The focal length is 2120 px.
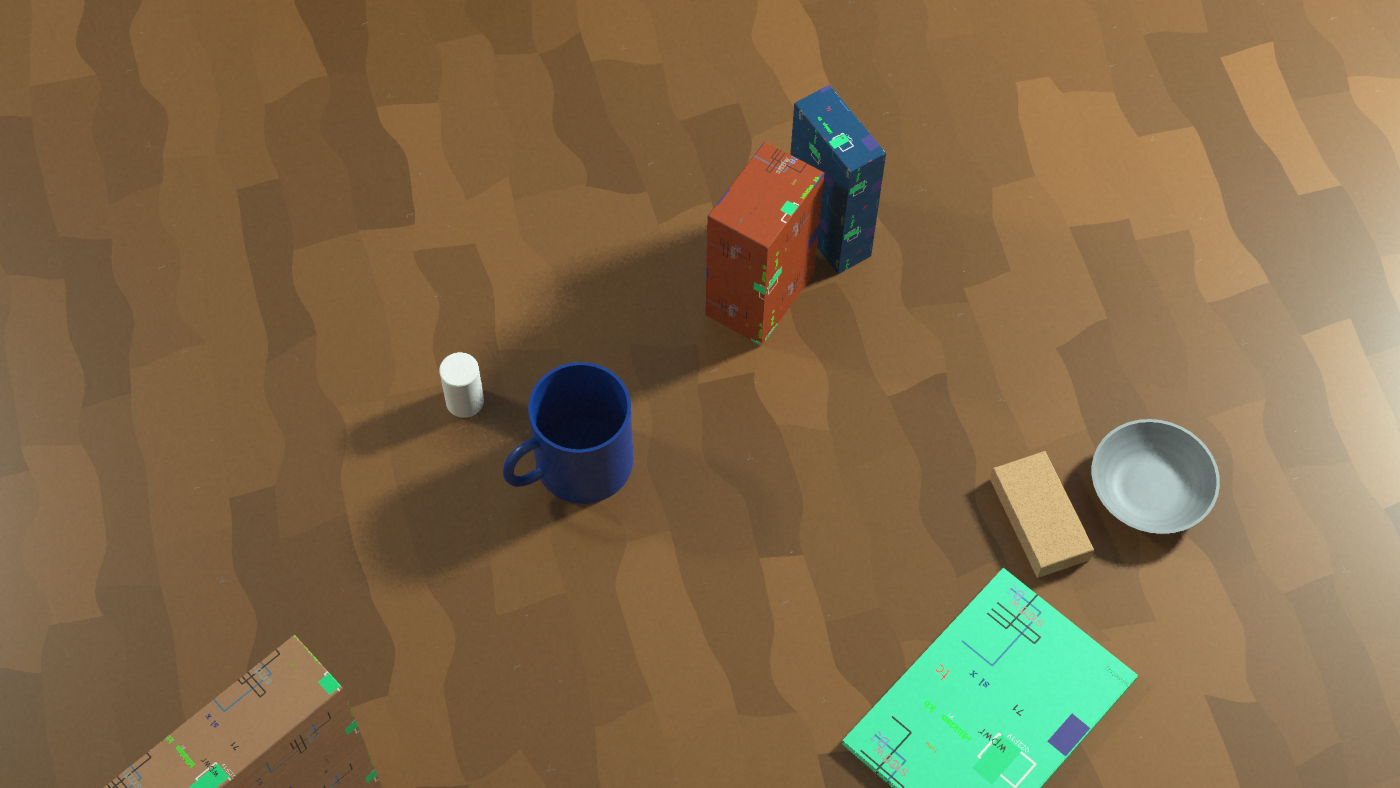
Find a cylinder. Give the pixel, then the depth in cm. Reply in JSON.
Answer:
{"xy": [461, 385], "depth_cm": 192.0}

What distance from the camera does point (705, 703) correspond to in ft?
6.042

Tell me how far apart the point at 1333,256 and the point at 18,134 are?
4.297ft

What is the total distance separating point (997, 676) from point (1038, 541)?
0.131 metres

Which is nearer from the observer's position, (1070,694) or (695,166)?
(1070,694)

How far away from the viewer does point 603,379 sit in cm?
189.7

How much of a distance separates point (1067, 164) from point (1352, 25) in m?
0.358

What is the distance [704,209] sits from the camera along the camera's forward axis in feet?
6.848

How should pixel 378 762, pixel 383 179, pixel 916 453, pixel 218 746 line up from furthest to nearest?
pixel 383 179 → pixel 916 453 → pixel 378 762 → pixel 218 746

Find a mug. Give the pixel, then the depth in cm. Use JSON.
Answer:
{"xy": [577, 422], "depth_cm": 196.8}

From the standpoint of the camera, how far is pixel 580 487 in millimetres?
1903

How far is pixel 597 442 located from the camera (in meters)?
1.958

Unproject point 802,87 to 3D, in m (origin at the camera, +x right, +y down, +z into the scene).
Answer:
(0.105, -0.313, 2.159)

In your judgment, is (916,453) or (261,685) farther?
(916,453)

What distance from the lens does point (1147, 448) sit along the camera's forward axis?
1956 millimetres

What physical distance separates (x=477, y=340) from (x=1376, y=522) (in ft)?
2.787

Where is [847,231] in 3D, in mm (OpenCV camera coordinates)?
(139, -153, 1989)

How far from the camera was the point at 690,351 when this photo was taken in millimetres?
2010

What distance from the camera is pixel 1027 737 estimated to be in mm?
1818
